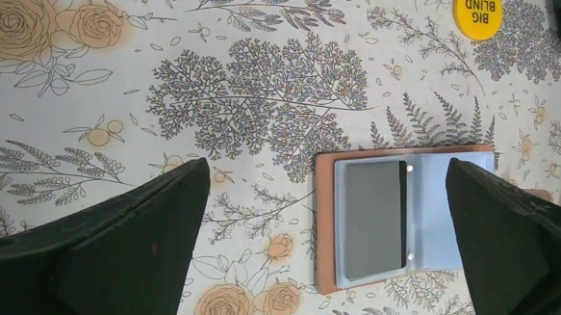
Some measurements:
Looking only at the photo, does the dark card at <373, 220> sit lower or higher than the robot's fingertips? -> lower
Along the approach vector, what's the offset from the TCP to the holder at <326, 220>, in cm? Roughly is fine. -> 6
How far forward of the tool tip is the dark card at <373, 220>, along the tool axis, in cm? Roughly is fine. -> 6
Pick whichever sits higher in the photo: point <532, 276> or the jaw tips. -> the jaw tips
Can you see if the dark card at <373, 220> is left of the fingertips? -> no
